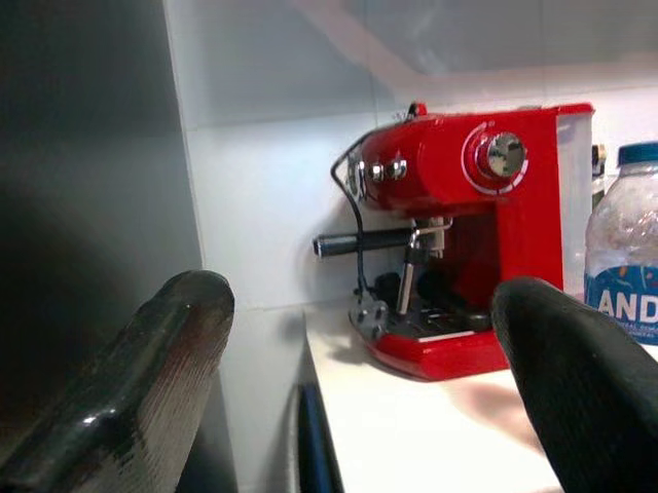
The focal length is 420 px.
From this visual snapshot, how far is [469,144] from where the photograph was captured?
1.350ft

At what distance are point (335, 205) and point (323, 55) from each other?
0.217 meters

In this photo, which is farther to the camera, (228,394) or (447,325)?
(228,394)

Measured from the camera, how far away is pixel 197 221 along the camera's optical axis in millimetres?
604

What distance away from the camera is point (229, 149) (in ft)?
1.959

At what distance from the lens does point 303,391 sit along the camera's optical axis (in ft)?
2.101

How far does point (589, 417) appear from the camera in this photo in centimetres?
6.7

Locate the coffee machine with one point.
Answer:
[463, 247]

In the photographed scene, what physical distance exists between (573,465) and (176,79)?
0.626m

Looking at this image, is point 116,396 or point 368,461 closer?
point 116,396

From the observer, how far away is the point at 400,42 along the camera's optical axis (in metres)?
0.620

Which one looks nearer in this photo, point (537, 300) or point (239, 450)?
point (537, 300)

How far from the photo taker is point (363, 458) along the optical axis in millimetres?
320

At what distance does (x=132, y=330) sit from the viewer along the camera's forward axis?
0.229 feet

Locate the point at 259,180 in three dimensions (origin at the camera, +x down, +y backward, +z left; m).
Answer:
(-0.098, -0.609, 0.103)

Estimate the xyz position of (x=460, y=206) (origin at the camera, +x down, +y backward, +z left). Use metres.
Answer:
(-0.043, -0.445, -0.137)

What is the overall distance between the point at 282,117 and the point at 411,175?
0.263 metres

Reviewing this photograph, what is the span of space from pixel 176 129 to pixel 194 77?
0.268 ft
